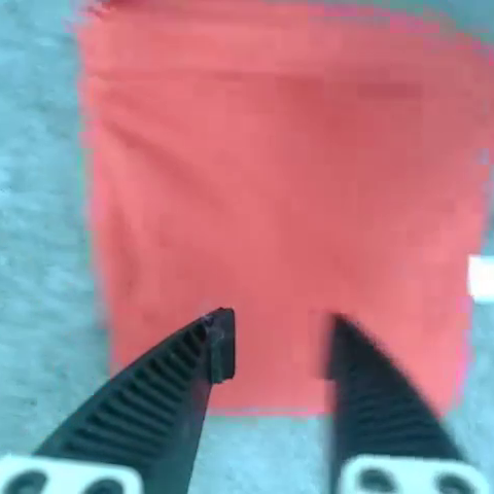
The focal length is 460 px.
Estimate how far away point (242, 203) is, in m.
0.191
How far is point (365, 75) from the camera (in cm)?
18.0
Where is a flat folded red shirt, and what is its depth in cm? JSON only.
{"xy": [279, 175], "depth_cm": 18.9}
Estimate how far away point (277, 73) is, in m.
0.178
